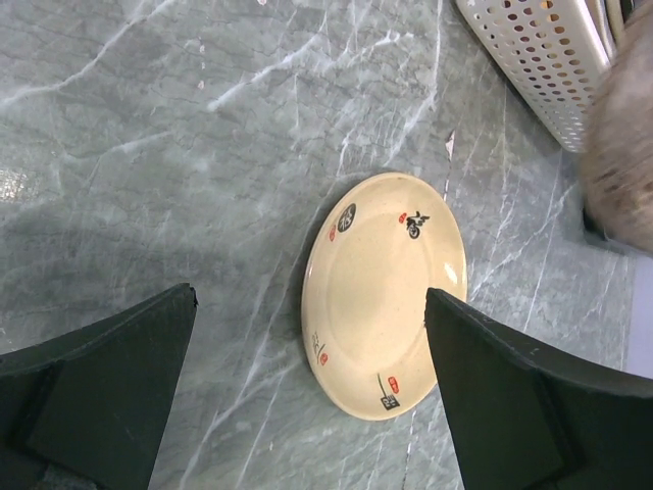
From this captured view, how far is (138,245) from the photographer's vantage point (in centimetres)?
16.6

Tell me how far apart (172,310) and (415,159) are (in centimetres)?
20.9

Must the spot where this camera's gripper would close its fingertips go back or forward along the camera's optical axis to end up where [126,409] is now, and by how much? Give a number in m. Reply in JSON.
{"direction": "back", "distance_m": 0.050}

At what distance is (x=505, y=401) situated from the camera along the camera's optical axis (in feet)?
0.268

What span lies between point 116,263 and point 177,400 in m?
0.067

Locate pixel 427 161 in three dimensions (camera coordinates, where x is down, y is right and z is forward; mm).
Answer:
(-63, 75, 292)

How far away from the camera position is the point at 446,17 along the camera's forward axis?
30.1 centimetres

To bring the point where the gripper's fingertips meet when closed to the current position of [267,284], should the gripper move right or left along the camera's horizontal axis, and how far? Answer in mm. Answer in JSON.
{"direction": "left", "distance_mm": 24}

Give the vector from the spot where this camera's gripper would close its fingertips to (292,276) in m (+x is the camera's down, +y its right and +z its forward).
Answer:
(-0.002, -0.012, 0.069)

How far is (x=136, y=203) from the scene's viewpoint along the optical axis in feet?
0.541

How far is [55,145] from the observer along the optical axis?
0.146 m

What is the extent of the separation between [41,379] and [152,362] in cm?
4.5

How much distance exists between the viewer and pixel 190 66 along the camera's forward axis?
17.7cm

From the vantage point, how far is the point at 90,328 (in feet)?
0.326

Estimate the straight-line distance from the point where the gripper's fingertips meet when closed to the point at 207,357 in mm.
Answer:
72

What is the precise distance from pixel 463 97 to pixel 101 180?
275mm

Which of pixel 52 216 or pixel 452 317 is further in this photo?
pixel 52 216

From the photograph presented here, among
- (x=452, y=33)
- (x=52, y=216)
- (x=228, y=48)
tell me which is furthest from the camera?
(x=452, y=33)

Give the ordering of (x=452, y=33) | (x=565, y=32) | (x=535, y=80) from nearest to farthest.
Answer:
(x=565, y=32) → (x=452, y=33) → (x=535, y=80)

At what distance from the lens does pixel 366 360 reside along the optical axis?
0.829ft

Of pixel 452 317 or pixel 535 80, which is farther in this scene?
pixel 535 80

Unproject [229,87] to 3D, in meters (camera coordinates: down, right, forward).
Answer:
(-0.076, -0.046, 0.190)

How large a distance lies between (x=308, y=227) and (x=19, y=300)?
133 mm

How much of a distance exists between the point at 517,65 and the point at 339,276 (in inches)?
9.54

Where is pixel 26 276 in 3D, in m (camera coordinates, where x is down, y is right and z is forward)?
(0.010, -0.108, 0.142)

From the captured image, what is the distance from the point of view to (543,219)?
42.9cm

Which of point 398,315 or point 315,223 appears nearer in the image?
point 315,223
